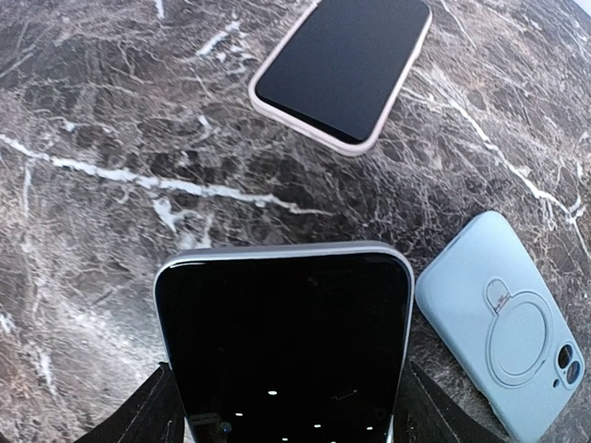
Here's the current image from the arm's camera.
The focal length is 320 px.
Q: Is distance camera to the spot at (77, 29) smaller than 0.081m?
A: no
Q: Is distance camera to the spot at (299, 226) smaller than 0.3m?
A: yes
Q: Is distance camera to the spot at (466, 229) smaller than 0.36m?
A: yes
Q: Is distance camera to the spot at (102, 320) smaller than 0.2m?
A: yes
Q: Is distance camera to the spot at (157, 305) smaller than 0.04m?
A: no
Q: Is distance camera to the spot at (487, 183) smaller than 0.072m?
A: no
